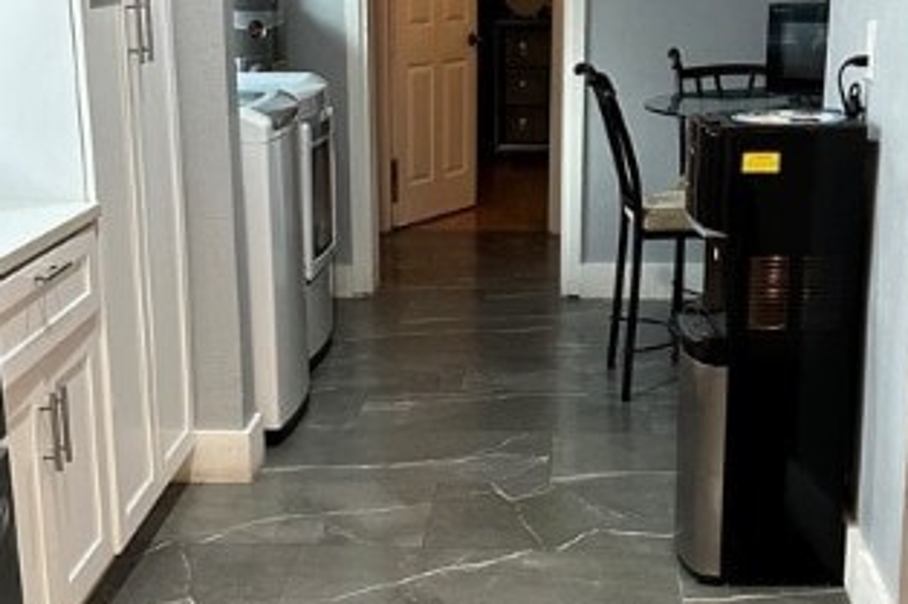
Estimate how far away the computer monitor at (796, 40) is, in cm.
492.6
